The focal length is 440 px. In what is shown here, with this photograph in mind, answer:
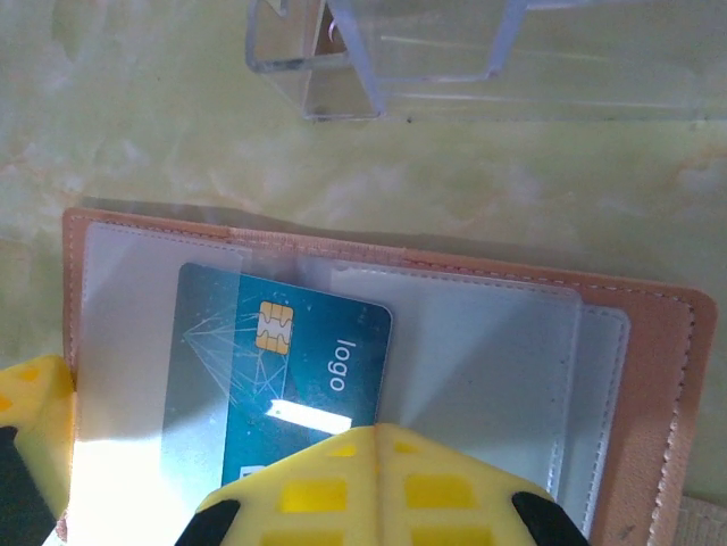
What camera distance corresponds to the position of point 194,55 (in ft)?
0.38

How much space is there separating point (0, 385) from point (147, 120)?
0.08 m

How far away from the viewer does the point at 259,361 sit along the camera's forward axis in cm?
10.5

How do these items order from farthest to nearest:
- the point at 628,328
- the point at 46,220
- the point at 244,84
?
the point at 46,220
the point at 244,84
the point at 628,328

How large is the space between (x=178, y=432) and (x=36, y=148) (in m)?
0.10

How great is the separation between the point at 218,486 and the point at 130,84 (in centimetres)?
11.1

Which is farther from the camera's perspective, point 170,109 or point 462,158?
point 170,109

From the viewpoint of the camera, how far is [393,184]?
3.97 inches

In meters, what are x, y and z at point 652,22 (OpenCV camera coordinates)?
(0.054, -0.048, 0.083)

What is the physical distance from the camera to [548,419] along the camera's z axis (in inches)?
3.55

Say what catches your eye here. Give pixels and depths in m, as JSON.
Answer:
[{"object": "card holder", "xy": [659, 377], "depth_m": 0.085}]

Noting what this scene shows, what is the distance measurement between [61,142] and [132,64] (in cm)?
3.4

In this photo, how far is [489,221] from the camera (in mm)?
95

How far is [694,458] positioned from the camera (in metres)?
0.09

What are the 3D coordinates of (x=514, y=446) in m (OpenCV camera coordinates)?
(0.031, 0.036, 0.092)

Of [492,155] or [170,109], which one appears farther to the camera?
[170,109]

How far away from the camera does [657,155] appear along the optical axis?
0.08m

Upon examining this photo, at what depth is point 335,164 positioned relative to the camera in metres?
0.10
